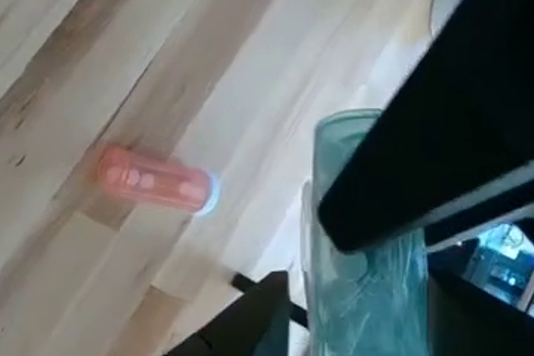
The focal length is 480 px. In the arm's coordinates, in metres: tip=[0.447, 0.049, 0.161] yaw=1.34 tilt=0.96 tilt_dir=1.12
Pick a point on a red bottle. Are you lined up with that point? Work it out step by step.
Red bottle: at (150, 180)
Where the gripper would land if it went straight down: (13, 130)
Offset right in the image ≈ 0.056 m
Offset up in the image ≈ -0.046 m
Image right, in the arm's axes = (cos(yaw), sin(yaw)) = (cos(1.34), sin(1.34)) = (0.229, 0.973)
Image up, in the arm's axes = (-sin(yaw), cos(yaw)) = (-0.973, 0.229)
Move = offset right × image right + offset up × image up = 0.056 × (0.229, 0.973) + (-0.046) × (-0.973, 0.229) = (0.058, 0.044) m
Goal = tip + move = (0.447, 0.049) + (0.058, 0.044) = (0.505, 0.093) m
Length of the move = √(0.058² + 0.044²) = 0.073 m
Lined up (within 0.02 m)? 0.073 ≥ 0.02, so no
